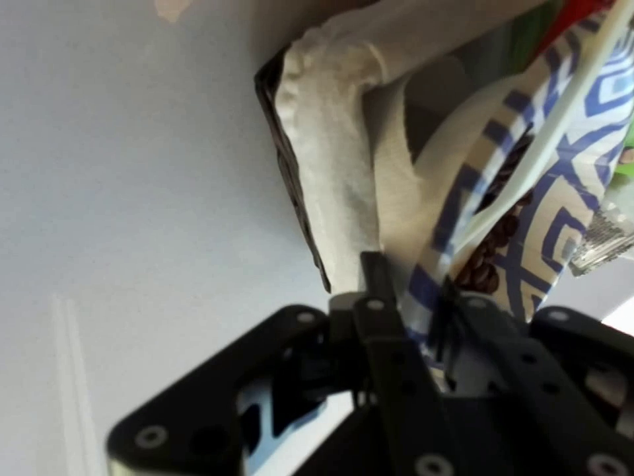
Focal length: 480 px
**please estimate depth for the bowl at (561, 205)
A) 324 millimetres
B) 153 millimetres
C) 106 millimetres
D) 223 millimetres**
D) 223 millimetres

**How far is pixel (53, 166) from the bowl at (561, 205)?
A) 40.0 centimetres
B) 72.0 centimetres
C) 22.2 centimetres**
C) 22.2 centimetres

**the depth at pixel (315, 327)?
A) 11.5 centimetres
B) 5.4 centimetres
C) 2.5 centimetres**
A) 11.5 centimetres

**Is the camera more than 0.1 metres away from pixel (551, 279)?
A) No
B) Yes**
B) Yes

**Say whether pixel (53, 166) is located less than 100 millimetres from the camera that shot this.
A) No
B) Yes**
A) No

